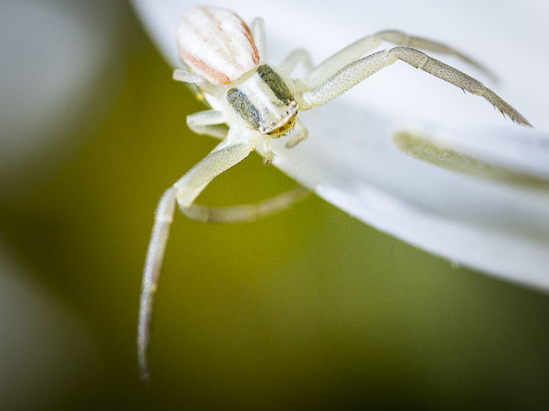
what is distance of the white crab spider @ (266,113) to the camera 4cm
